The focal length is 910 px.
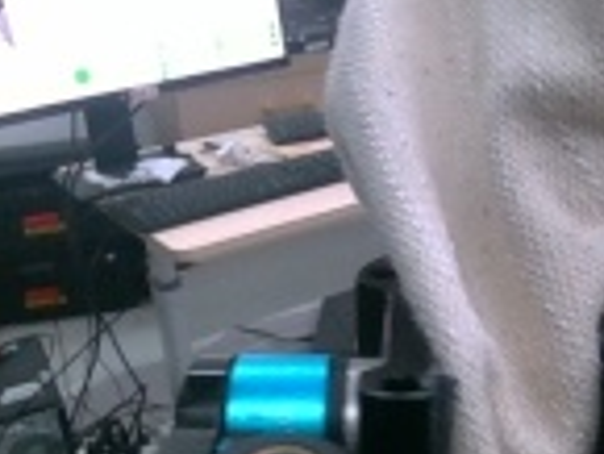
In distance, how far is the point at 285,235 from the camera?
4.370ft

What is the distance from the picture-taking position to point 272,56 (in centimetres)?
165.5

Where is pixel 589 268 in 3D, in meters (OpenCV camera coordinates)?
(0.030, 0.004, 0.091)

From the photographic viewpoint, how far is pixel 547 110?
0.094 metres

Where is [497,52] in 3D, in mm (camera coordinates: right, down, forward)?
(21, -19, 97)

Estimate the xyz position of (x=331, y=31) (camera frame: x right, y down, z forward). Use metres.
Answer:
(0.063, -0.375, 1.775)

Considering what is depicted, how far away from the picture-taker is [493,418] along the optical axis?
0.086 m

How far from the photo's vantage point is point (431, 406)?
8.1 cm

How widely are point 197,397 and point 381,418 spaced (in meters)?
0.019

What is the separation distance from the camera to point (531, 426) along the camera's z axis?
0.089 meters

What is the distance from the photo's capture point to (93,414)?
2.176m

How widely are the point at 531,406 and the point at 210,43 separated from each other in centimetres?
155.3

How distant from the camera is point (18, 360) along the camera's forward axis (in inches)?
66.95

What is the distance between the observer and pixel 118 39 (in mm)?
1528
